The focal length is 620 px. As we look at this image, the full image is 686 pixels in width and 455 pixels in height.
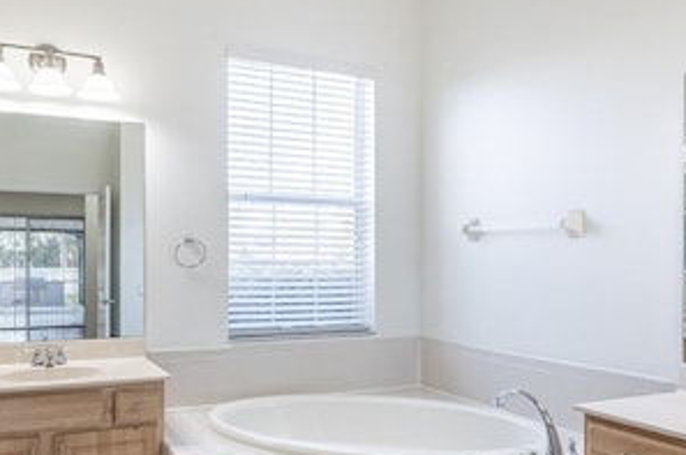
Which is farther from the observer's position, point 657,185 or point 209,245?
point 209,245

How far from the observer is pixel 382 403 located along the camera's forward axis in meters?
3.24

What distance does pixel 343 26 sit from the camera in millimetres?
3561

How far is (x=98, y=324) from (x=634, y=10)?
8.72 feet

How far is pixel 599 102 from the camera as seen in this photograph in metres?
2.81

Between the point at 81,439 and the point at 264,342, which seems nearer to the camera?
the point at 81,439

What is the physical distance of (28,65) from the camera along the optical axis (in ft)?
8.85

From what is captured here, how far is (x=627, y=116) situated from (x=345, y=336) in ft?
5.68

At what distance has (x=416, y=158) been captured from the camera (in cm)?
379

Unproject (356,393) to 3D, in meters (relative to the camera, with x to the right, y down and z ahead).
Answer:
(0.05, 0.93, 3.44)

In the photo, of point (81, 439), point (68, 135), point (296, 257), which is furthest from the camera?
point (296, 257)

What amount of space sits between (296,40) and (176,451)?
2214 millimetres

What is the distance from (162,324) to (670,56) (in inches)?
95.1

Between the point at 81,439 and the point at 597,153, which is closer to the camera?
the point at 81,439

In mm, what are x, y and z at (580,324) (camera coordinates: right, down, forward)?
(995, 427, 2830)

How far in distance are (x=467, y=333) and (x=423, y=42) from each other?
1.71 metres

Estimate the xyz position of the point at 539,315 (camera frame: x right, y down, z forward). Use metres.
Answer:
(0.88, 0.42, 3.02)

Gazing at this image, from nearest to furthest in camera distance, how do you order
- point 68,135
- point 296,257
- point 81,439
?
1. point 81,439
2. point 68,135
3. point 296,257

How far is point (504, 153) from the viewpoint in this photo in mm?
3243

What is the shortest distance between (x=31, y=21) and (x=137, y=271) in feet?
4.10

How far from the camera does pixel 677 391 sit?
7.99 feet

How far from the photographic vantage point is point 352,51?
11.8 feet

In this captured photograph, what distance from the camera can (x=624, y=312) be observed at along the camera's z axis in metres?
2.66
